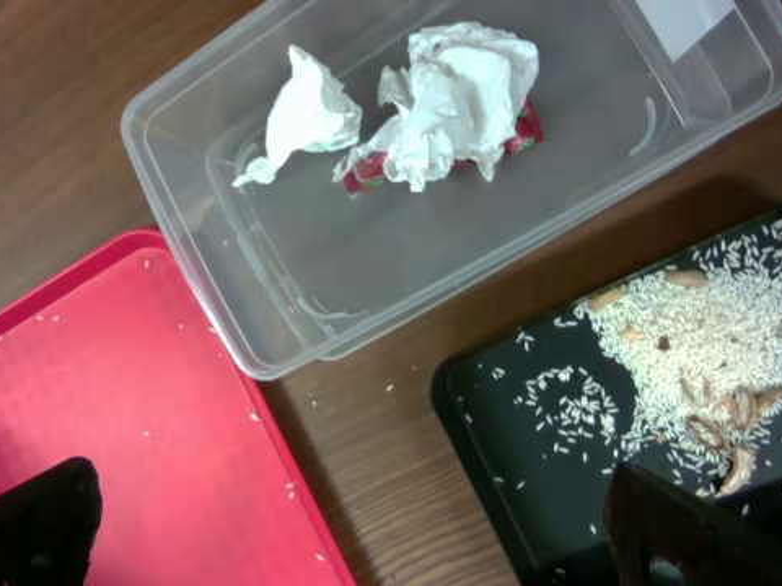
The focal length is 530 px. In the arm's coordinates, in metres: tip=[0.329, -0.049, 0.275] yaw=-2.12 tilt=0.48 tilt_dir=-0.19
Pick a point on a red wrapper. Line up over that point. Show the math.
Red wrapper: pixel (365, 171)
Going straight down, the gripper lands at: (426, 347)
Gap right in the image ≈ -0.039 m
Gap up in the image ≈ 0.119 m
Image right, in the arm's axes = (cos(yaw), sin(yaw)) = (cos(-2.12), sin(-2.12)) = (-0.522, -0.853)
Image up, in the arm's axes = (-sin(yaw), cos(yaw)) = (0.853, -0.522)
Move = gap right × image right + gap up × image up = -0.039 × (-0.522, -0.853) + 0.119 × (0.853, -0.522) = (0.122, -0.029) m
Target = tip + move = (0.329, -0.049) + (0.122, -0.029) = (0.451, -0.078) m
Distance to move = √(0.122² + (-0.029)²) = 0.125 m
Lined up already (within 0.02 m)? 0.125 ≥ 0.02, so no
